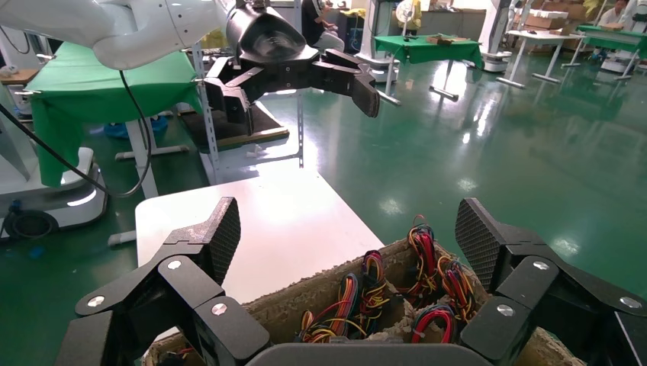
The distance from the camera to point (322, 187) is 1.1m.
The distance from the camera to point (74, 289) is 1.5m.
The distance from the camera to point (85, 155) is 2.0m.
